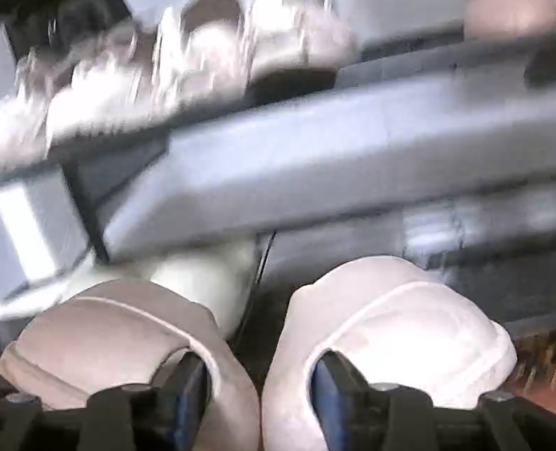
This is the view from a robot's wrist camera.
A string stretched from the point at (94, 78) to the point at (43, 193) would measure 50 centimetres.
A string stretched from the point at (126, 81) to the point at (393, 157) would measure 72 centimetres.
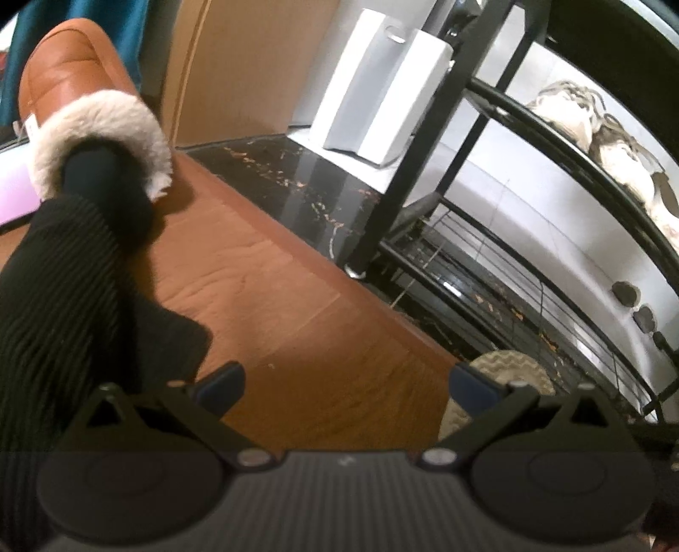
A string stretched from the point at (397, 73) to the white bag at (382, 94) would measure 6 centimetres.
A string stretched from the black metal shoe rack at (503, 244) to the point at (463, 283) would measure 17 centimetres.
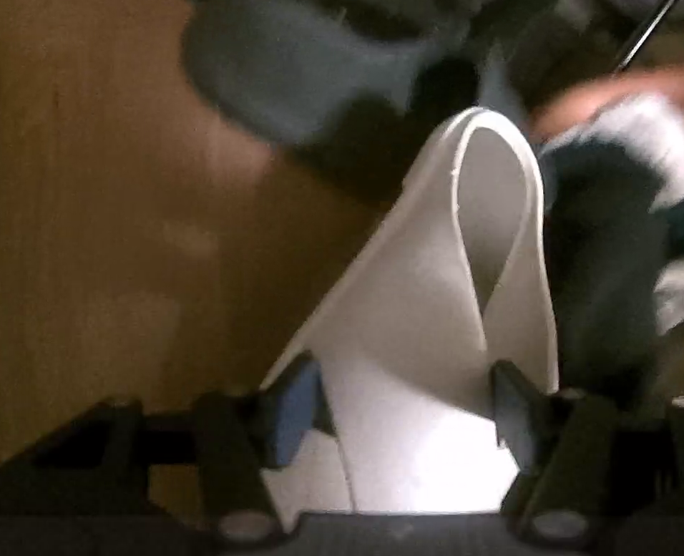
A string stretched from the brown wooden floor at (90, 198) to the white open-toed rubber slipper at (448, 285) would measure 16 centimetres.
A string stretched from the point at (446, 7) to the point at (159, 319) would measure 29 centimetres.
